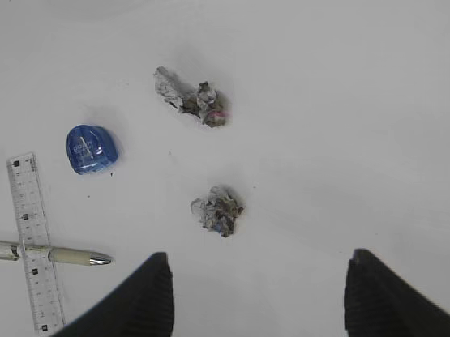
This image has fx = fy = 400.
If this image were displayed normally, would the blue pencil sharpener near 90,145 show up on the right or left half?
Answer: left
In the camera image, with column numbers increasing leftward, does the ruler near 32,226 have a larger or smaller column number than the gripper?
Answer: larger
